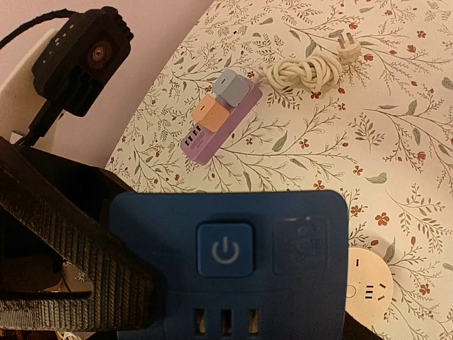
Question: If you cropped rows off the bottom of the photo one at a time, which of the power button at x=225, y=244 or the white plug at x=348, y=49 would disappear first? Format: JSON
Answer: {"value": "the power button"}

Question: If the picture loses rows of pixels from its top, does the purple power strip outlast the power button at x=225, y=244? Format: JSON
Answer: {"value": "no"}

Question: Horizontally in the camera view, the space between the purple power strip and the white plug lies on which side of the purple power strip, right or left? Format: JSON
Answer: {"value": "right"}

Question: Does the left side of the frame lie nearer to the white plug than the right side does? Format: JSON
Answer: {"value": "no"}

